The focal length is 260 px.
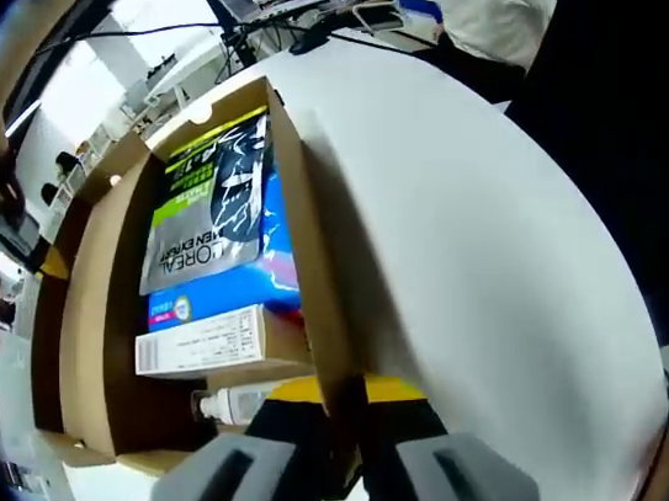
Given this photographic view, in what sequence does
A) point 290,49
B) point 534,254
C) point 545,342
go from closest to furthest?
point 545,342
point 534,254
point 290,49

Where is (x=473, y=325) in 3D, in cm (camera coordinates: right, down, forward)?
(9.0, 4.8, 14.5)

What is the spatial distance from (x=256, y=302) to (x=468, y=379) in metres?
0.14

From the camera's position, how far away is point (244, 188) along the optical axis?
0.555 ft

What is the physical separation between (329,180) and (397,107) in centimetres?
12.8

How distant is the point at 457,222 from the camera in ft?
0.59

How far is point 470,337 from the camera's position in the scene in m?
0.14

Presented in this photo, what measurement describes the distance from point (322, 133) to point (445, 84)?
17.7 cm

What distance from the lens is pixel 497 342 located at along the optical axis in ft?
0.44

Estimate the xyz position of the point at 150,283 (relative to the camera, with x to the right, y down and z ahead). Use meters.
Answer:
(-0.140, 0.024, 0.161)

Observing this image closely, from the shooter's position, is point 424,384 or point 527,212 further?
point 527,212

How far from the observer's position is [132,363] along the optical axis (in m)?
0.13

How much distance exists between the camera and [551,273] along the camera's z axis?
0.14m

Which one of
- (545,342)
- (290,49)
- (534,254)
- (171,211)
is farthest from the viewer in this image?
(290,49)

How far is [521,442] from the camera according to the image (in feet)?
0.32

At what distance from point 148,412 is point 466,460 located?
0.20 m

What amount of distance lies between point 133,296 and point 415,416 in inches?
8.20

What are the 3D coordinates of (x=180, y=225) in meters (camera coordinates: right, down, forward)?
(-0.118, -0.020, 0.174)

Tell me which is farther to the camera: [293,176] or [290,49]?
[290,49]

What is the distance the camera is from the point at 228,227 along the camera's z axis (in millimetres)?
159

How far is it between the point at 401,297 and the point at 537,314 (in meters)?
0.10

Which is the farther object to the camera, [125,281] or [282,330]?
[125,281]

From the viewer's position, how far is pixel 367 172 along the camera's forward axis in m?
0.23
